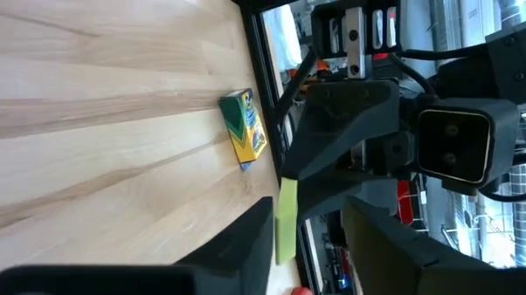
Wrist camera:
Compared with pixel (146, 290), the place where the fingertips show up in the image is higher.
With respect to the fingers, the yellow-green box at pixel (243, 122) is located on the left.
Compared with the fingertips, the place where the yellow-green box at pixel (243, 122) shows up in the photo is higher.
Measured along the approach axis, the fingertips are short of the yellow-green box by 30.7 cm.
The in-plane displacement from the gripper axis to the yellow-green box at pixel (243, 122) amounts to 6.7 cm left and 3.9 cm down.
